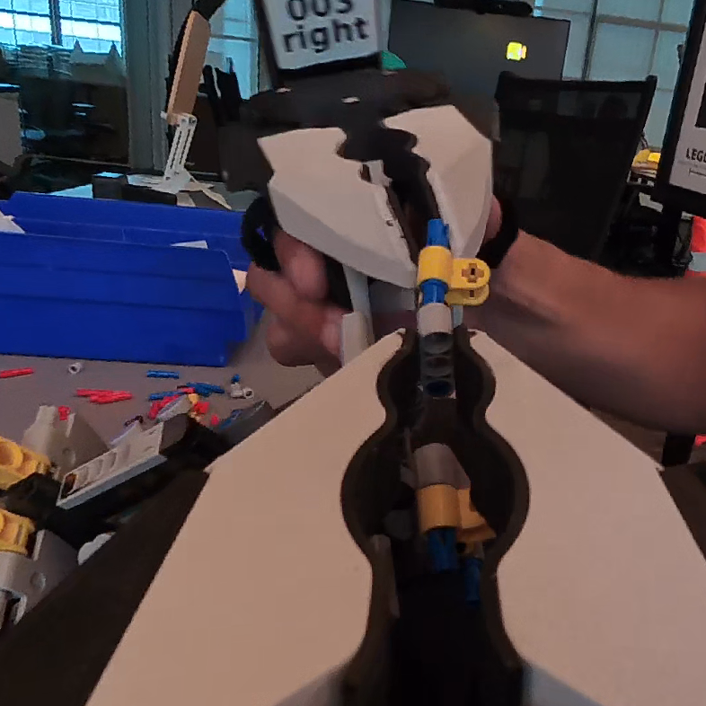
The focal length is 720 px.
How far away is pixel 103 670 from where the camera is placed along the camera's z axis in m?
0.071

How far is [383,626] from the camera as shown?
0.074 meters

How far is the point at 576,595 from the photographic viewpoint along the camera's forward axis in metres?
0.073

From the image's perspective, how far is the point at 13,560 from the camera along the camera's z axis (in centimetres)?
17.1

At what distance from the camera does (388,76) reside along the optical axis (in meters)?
0.274

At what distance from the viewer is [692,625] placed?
68 millimetres

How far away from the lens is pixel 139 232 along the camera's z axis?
2.619ft

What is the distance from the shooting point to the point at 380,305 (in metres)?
0.203

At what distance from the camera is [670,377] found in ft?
1.321
